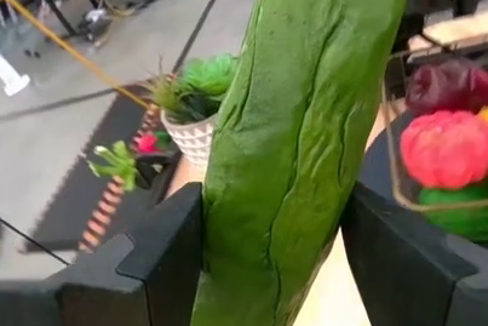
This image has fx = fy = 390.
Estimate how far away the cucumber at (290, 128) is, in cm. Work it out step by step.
True size ≈ 3.5 cm
Edges: (220, 107), (364, 150)
Size in the image = √((364 − 220)² + (150 − 107)²) = 150 px
Depth = focal length × true size / size in the image = 390 × 3.5 / 150 = 9.1 cm
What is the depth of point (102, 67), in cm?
365.3
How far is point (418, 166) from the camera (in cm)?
34.7
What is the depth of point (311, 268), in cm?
9.6
